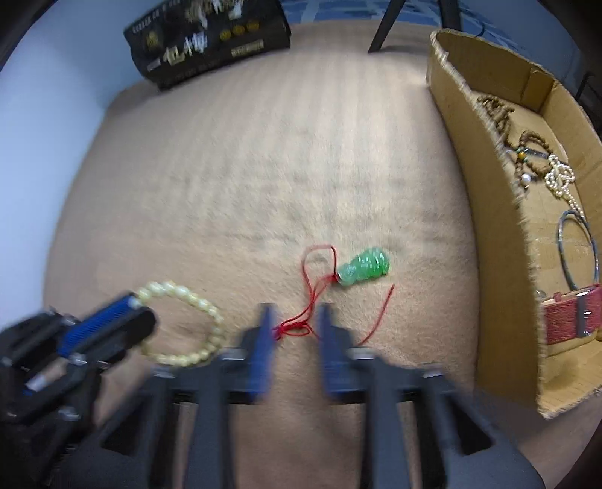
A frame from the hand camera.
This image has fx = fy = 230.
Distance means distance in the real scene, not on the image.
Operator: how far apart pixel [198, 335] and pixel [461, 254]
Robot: 6.7 inches.
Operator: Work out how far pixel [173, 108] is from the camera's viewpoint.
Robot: 9.4 inches.
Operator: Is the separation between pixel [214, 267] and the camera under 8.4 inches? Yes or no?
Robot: Yes.
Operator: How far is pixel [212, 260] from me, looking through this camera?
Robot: 5.9 inches.
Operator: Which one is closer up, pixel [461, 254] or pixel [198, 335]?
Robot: Pixel [461, 254].
